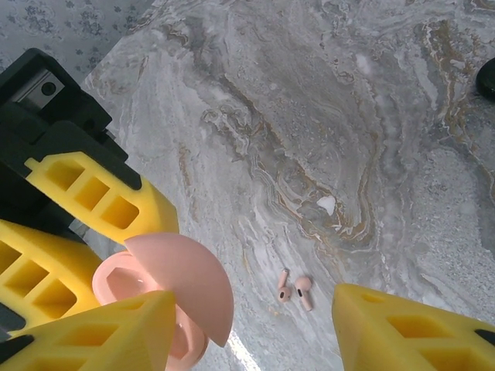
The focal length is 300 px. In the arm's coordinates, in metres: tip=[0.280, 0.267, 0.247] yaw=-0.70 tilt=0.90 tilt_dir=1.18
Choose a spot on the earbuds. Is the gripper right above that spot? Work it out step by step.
Earbuds: pixel (303, 284)
Spot straight below the gripper: (337, 305)
Offset right in the picture: about -0.031 m
Offset up in the picture: about 0.020 m
Picture right, in the arm's axes = (cos(yaw), sin(yaw)) = (cos(-0.70), sin(-0.70)) = (0.765, -0.644)
Picture up, in the arm's axes = (-sin(yaw), cos(yaw)) = (0.644, 0.765)
Move = offset right * picture right + offset up * picture up = -0.031 * (0.765, -0.644) + 0.020 * (0.644, 0.765) = (-0.011, 0.035) m
Target = tip + move = (0.280, 0.267) + (-0.011, 0.035) = (0.269, 0.302) m
Distance to move = sqrt((-0.011)^2 + 0.035^2) = 0.037 m
Lined up (within 0.02 m)? 0.037 >= 0.02, so no
